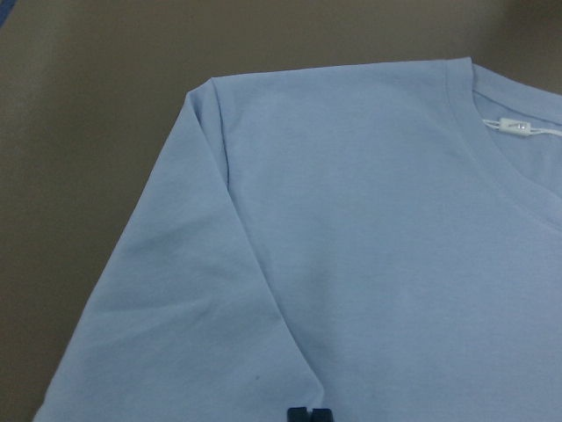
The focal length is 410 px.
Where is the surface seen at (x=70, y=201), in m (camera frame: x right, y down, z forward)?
(-0.112, -0.006, 0.216)

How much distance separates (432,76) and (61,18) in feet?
0.800

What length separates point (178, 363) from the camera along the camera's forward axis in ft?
0.613

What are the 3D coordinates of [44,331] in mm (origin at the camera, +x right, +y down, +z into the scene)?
(-111, 55, 190)

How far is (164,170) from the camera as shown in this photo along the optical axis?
0.742 feet

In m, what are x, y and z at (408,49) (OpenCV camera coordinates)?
(0.085, -0.109, 0.271)

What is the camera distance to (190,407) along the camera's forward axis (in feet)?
0.591

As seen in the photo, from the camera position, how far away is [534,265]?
215 mm

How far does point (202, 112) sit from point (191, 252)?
0.086 metres

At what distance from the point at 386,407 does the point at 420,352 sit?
0.030 metres

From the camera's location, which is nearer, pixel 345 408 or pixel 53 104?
pixel 345 408

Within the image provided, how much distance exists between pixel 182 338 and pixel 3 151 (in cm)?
14.7

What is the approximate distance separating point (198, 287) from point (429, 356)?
116mm

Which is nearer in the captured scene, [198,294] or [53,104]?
[198,294]

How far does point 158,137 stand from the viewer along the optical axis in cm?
23.5

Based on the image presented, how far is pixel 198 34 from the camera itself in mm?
267

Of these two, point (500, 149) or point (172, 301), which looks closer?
point (172, 301)

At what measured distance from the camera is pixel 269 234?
0.214 meters

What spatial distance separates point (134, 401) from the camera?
0.180m

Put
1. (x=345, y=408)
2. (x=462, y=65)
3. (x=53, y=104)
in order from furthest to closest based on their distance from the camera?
(x=462, y=65) > (x=53, y=104) > (x=345, y=408)

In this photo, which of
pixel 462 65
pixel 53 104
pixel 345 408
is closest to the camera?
pixel 345 408

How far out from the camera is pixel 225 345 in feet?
0.626

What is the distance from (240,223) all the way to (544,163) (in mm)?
183
